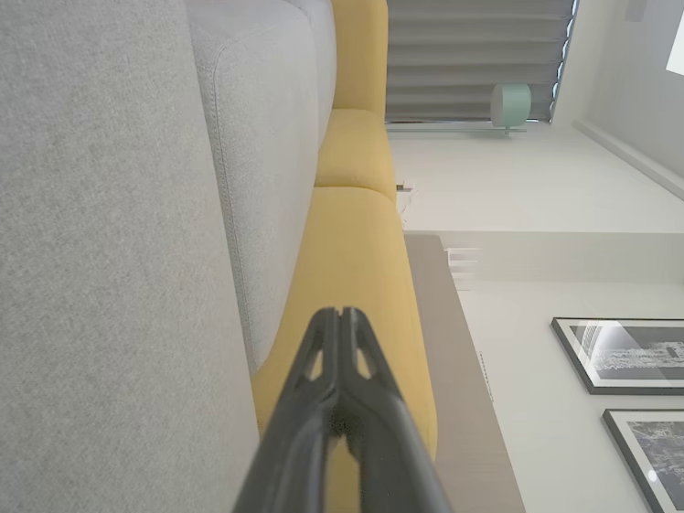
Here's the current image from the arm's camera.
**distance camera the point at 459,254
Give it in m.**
2.135m

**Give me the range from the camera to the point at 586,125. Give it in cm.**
354.3cm

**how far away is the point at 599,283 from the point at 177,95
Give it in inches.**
92.1in

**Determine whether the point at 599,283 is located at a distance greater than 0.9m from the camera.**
Yes

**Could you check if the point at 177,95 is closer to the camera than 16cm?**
No

